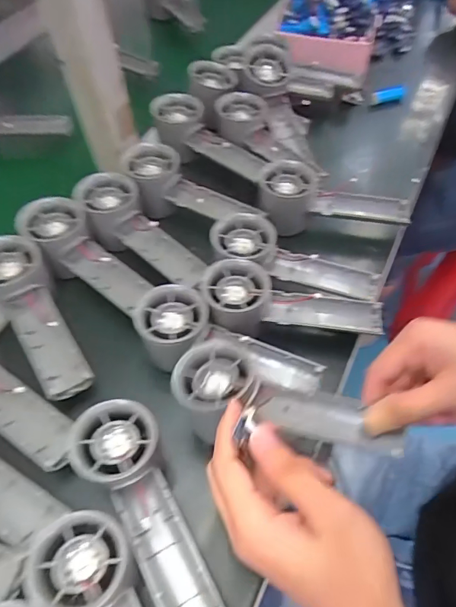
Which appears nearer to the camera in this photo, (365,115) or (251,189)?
(251,189)

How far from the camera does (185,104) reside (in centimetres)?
53.5

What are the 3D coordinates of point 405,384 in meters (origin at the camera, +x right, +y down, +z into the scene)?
(0.122, 0.056, 0.286)

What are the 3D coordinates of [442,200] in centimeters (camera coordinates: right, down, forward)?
(39.1, -18.5, 79.1)

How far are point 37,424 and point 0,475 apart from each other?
0.042m

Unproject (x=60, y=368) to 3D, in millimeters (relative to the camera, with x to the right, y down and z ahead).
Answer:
(-137, 55, 362)

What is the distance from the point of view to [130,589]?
260mm

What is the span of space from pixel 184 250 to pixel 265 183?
0.109 meters

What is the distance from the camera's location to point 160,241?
0.443 m

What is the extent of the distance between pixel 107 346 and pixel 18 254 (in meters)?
0.114

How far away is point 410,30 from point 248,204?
0.529m

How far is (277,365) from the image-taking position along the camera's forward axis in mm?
361

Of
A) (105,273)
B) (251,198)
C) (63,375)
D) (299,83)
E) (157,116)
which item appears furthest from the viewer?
(299,83)

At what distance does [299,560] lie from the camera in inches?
7.77

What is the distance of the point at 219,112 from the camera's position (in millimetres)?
523

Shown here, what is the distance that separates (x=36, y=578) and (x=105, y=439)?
9.1cm

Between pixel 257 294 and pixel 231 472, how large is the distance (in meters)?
0.178

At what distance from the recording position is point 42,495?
29.6cm

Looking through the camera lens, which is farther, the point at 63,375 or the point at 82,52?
the point at 82,52

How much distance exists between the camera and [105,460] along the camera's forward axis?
0.294 m

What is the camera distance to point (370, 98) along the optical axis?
2.036 ft

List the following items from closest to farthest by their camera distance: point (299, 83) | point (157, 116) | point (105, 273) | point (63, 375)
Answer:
point (63, 375) → point (105, 273) → point (157, 116) → point (299, 83)

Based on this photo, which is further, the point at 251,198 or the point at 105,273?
the point at 251,198
